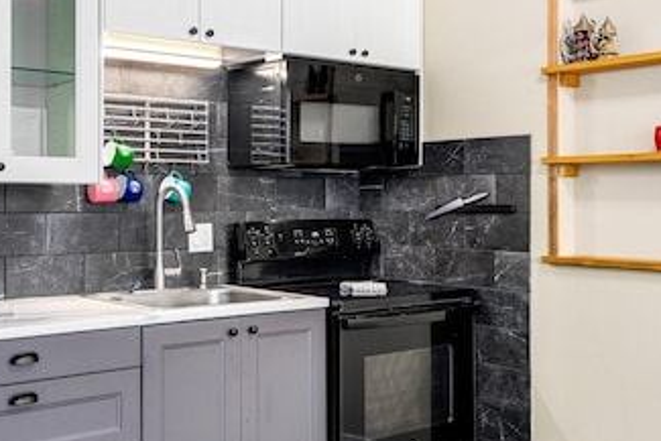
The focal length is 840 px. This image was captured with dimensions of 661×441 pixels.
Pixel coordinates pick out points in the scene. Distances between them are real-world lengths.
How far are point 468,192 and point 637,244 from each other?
65cm

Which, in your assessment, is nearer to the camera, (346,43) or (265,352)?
(265,352)

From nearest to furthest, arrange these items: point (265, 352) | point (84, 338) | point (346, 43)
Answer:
point (84, 338), point (265, 352), point (346, 43)

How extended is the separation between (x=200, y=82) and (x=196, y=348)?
1.15 m

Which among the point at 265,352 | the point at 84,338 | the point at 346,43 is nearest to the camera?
the point at 84,338

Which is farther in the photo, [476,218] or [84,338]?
[476,218]

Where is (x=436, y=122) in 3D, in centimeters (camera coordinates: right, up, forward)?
(43, 40, 352)

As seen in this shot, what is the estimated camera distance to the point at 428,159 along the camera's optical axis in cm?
354

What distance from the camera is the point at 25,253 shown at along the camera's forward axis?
2790 millimetres

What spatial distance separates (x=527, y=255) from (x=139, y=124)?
152cm

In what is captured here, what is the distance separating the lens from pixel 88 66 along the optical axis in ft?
8.37

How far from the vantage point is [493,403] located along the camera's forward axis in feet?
11.0

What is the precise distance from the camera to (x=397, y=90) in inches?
135

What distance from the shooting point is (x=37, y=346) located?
2.21 metres

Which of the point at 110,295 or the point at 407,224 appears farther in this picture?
the point at 407,224

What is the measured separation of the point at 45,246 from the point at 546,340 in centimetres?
184

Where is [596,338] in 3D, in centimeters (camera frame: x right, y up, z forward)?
(91, -41, 306)

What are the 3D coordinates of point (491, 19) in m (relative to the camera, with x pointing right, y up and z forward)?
(0.62, 0.78, 3.33)

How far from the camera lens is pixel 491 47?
3.33 meters

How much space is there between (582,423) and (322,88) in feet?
4.99

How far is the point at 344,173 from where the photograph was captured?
3.74m

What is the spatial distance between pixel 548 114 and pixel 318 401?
4.34ft

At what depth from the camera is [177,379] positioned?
254cm
